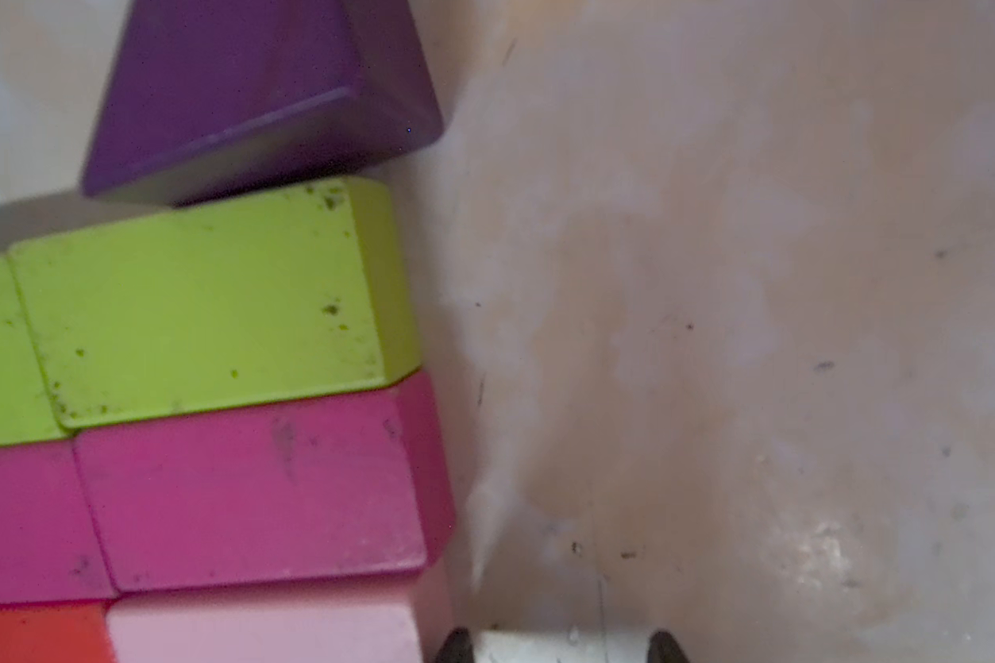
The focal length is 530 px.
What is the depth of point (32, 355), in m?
0.089
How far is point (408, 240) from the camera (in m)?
0.092
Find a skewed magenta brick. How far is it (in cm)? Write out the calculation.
Pixel: (292, 488)
Edges: (97, 527), (446, 465)
Span in the image = √((446 − 97)² + (527 − 465)²) = 354 px
Actual span ≈ 6.2 cm
Depth = focal length × actual span ÷ span in the image = 530 × 6.2 ÷ 354 = 9.3 cm
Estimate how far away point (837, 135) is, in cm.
8.2
